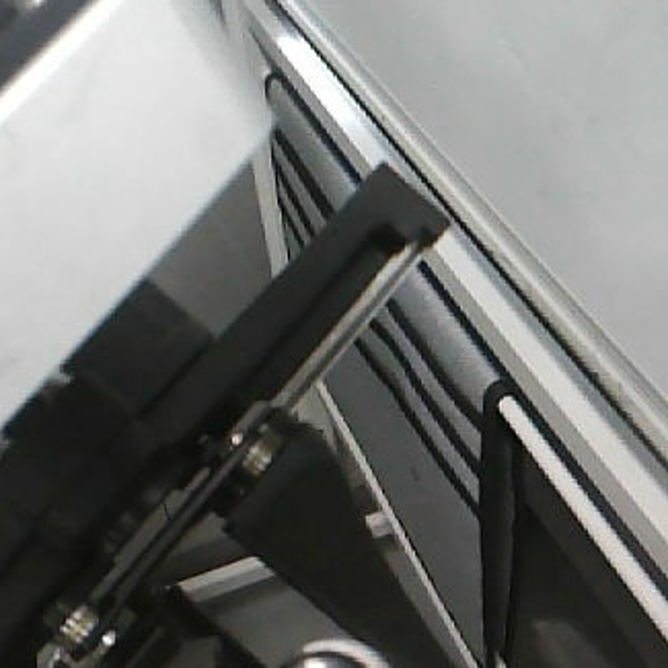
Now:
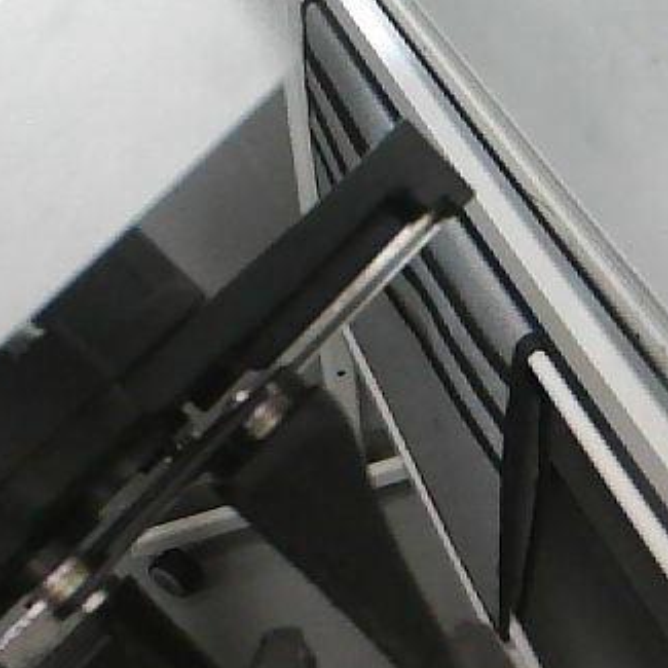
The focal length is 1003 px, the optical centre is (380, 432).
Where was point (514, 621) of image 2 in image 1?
[501, 664]
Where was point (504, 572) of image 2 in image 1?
[488, 616]
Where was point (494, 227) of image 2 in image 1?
[456, 279]
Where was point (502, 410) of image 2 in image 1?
[476, 455]
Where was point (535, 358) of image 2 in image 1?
[504, 404]
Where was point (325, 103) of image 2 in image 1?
[292, 174]
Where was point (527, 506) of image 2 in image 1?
[506, 550]
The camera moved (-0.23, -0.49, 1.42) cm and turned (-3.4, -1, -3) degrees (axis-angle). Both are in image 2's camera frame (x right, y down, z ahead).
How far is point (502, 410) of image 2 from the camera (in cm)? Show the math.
Same point in image 1: (476, 455)
Lens distortion: small
With the camera's turn undone = (476, 455) rotated by (3.4, 1, 3) degrees = (494, 401)
Parallax in y = 401 − 410 = -9 px, too small to triangulate
Depth by eye ≈ 54.3 cm
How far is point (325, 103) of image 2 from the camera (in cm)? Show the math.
Same point in image 1: (292, 174)
Lens distortion: small
With the camera's turn undone = (292, 174) rotated by (3.4, 1, 3) degrees = (324, 106)
Parallax in y = 106 − 103 = 3 px, too small to triangulate
Depth by eye ≈ 77.1 cm
